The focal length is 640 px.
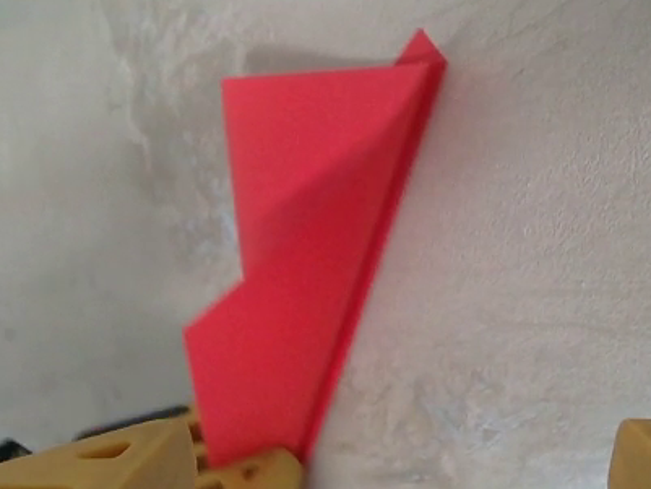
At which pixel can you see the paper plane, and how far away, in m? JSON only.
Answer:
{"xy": [314, 223], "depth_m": 0.196}

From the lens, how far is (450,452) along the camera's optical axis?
7.21 inches

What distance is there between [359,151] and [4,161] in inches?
11.74

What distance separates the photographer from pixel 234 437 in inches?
8.66

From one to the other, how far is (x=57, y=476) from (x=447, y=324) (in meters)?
0.12

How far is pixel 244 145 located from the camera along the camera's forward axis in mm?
205

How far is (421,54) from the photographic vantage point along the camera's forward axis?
168 mm

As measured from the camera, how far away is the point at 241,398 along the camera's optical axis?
21.6 cm

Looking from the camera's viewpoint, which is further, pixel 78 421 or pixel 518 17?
pixel 78 421

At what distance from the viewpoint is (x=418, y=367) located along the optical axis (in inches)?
7.36

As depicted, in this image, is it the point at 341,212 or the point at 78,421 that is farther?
the point at 78,421

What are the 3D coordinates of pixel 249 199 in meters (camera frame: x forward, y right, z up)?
(0.210, -0.024, 0.015)

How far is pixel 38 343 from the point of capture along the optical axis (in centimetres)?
40.3

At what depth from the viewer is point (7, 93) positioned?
0.38m

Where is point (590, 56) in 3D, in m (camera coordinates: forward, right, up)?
(0.135, 0.059, 0.042)

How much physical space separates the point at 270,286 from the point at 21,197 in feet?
0.80

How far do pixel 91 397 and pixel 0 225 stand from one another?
0.13 m

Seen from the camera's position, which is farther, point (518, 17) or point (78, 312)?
point (78, 312)
